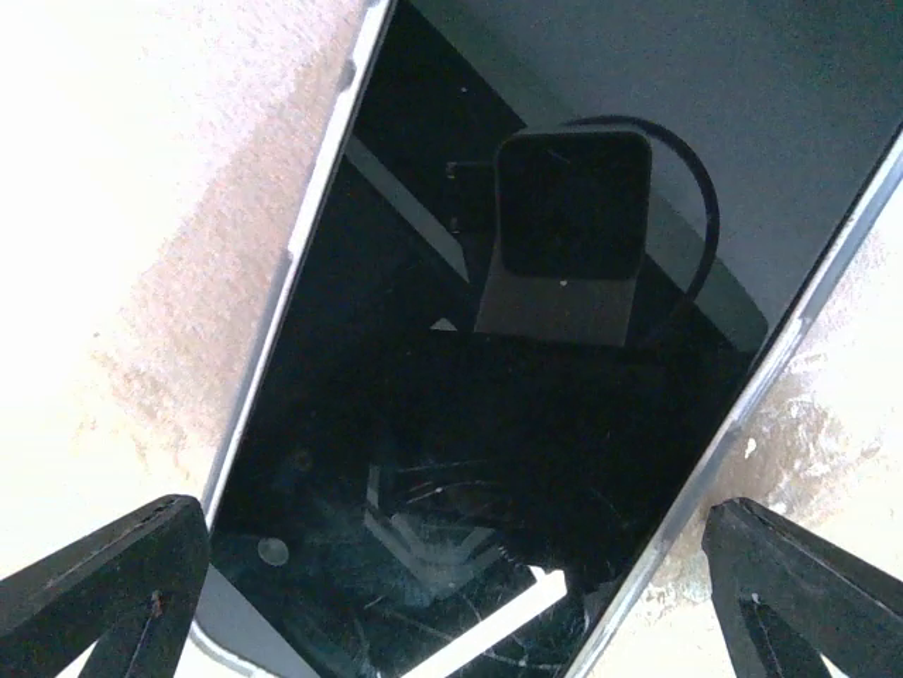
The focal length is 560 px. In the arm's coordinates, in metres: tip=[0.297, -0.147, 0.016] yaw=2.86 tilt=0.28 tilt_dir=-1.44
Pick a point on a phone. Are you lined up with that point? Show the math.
Phone: pixel (402, 459)
Spot straight below the gripper: (460, 509)
Offset right in the image ≈ -0.011 m
Offset up in the image ≈ 0.008 m
Image right, in the arm's axes = (cos(yaw), sin(yaw)) = (cos(2.86), sin(2.86)) = (-0.961, 0.278)
Image up, in the arm's axes = (-sin(yaw), cos(yaw)) = (-0.278, -0.961)
Move = offset right × image right + offset up × image up = -0.011 × (-0.961, 0.278) + 0.008 × (-0.278, -0.961) = (0.008, -0.011) m
Goal = tip + move = (0.297, -0.147) + (0.008, -0.011) = (0.305, -0.158) m
Distance to move = √(0.008² + (-0.011)²) = 0.014 m
Lined up (within 0.02 m)? 0.014 < 0.02, so yes
